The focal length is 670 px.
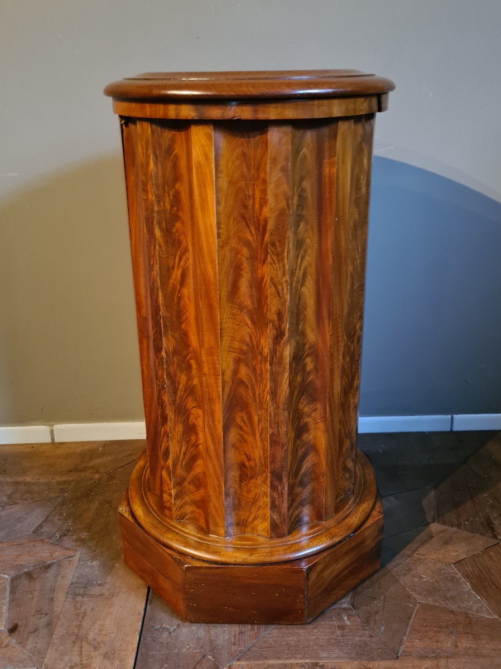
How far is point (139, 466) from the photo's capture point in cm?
184

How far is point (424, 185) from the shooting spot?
6.67ft

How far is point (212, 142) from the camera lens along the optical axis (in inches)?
49.2

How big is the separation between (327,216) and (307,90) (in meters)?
0.25

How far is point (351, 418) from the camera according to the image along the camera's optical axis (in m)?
1.64

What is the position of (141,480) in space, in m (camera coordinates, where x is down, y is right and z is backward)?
(0.39, -0.29, -1.78)

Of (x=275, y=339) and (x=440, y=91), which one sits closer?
(x=275, y=339)

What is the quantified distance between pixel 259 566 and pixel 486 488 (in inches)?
34.4

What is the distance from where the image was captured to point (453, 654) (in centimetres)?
149

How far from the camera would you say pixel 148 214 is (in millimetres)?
1394

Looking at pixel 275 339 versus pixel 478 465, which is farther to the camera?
pixel 478 465

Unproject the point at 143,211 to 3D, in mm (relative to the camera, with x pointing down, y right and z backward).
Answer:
(-257, -224, -1407)

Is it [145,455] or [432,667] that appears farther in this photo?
[145,455]

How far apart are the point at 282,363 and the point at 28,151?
107 centimetres

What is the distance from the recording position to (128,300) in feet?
7.04

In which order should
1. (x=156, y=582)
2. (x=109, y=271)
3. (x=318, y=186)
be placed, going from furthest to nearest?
(x=109, y=271), (x=156, y=582), (x=318, y=186)

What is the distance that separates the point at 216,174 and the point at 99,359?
112cm

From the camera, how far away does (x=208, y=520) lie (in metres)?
1.57

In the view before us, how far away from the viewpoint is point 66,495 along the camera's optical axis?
2.04 metres

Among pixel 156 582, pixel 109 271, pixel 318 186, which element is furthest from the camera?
pixel 109 271

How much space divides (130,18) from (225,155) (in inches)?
32.5

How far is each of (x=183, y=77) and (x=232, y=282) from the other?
0.40 m

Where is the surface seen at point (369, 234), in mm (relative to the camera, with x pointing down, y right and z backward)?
(-309, 367, -2078)
